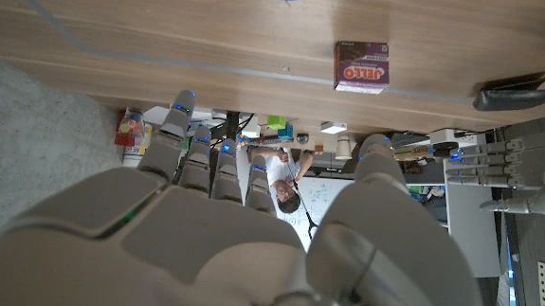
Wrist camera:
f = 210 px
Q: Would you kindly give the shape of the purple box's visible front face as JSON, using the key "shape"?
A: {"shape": "rectangle"}
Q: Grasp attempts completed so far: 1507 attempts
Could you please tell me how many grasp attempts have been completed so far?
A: So far, 1507 grasp attempts have been completed.
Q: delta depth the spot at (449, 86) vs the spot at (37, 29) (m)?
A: 0.119 metres
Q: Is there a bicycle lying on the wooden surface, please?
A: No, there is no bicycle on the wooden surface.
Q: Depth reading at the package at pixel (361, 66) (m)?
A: 0.358 metres
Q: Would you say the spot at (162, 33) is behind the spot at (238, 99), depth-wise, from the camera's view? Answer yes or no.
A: no
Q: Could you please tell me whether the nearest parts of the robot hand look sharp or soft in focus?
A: Slightly soft
